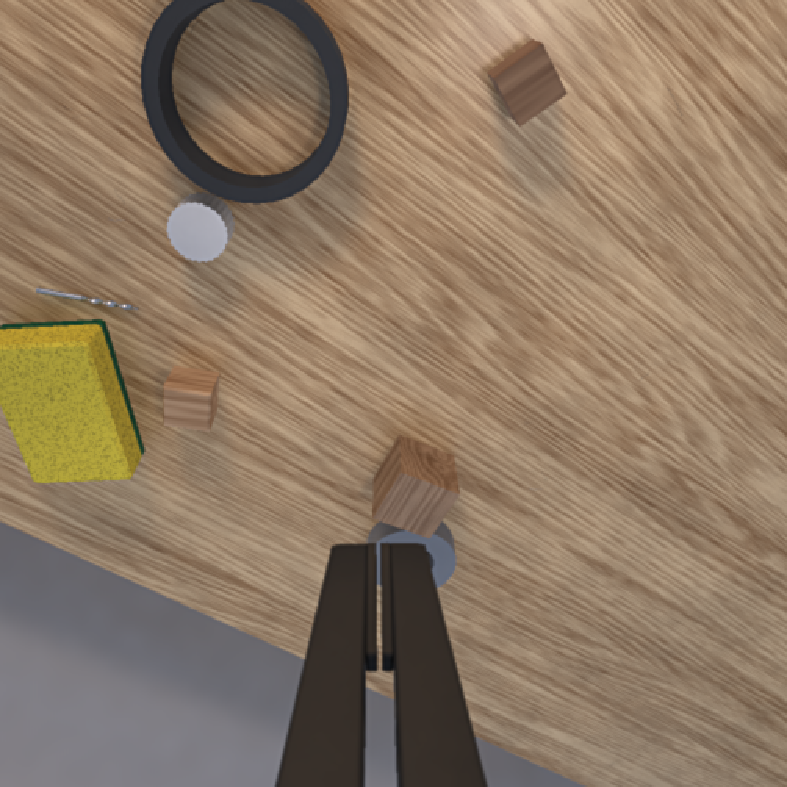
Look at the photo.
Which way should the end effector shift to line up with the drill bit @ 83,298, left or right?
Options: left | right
left
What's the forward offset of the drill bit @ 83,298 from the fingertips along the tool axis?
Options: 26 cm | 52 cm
26 cm
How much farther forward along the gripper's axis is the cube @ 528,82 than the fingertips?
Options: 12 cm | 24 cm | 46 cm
24 cm
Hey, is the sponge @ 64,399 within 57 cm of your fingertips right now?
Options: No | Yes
Yes
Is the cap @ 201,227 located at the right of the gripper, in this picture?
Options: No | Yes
No
